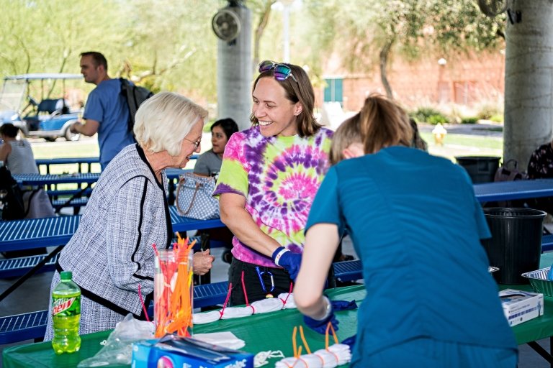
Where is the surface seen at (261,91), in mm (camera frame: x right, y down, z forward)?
(-59, -352, 2816)

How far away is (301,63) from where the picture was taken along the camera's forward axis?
32.7 metres

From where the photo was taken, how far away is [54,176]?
741 cm

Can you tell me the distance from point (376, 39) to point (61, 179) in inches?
919

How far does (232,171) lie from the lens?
2826 millimetres

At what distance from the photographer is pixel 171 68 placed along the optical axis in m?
32.0

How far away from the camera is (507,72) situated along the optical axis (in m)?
8.89

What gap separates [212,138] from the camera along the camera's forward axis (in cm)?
683

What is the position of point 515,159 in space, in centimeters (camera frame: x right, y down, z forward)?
(288, -30, 892)

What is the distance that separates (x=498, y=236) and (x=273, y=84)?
110 cm

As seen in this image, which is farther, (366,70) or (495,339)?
(366,70)

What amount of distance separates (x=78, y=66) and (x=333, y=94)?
15.0m

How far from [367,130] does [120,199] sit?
1016 millimetres

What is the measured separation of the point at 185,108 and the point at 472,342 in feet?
4.39

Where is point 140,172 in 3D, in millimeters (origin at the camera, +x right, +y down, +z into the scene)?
(-449, -39, 2451)

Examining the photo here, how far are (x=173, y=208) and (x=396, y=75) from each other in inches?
1322

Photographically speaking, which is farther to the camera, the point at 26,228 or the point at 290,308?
the point at 26,228

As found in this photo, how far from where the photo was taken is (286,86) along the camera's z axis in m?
2.80

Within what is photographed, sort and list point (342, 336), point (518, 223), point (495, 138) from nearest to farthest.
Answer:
point (342, 336), point (518, 223), point (495, 138)

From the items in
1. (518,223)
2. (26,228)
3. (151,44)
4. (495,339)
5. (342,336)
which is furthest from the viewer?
(151,44)

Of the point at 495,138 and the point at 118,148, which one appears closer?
the point at 118,148

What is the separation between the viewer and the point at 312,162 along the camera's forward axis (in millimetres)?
2846

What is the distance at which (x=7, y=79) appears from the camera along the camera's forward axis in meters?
25.7
